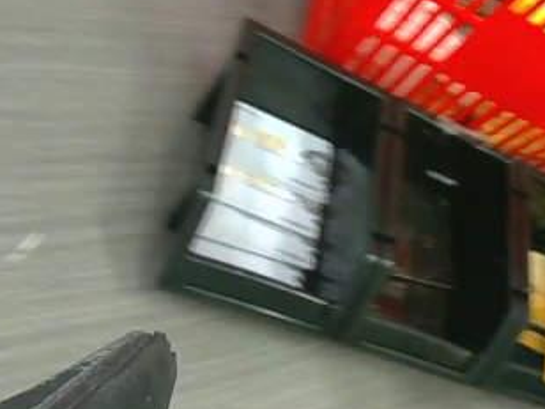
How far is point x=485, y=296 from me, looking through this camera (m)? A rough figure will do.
0.50 meters
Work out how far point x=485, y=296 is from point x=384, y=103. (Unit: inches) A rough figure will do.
6 inches
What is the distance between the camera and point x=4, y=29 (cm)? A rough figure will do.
48 centimeters
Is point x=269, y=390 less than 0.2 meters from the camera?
no
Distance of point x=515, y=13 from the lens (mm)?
429 millimeters
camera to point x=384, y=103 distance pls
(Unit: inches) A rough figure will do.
20 inches
